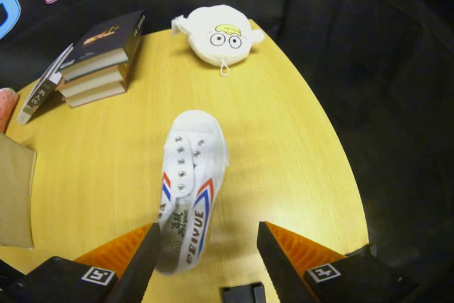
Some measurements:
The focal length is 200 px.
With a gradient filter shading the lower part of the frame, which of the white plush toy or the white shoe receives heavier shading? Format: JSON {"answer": "the white shoe"}
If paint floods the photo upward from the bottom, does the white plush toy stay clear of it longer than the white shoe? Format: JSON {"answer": "yes"}
